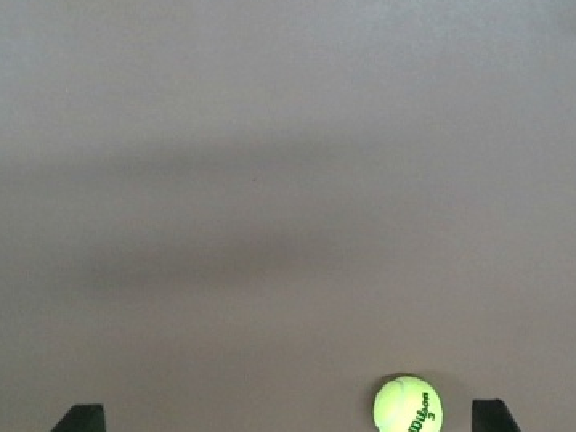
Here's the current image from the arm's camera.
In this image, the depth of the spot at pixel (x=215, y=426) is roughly 686 mm.
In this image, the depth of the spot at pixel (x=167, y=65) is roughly 588 mm.
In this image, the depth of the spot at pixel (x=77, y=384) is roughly 689 mm.
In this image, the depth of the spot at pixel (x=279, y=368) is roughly 660 mm.
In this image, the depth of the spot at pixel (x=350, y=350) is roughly 646 mm.
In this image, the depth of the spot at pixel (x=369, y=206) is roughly 603 mm.
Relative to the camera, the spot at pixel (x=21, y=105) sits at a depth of 613 mm.
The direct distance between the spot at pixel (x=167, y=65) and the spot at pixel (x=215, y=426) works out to 383 mm.
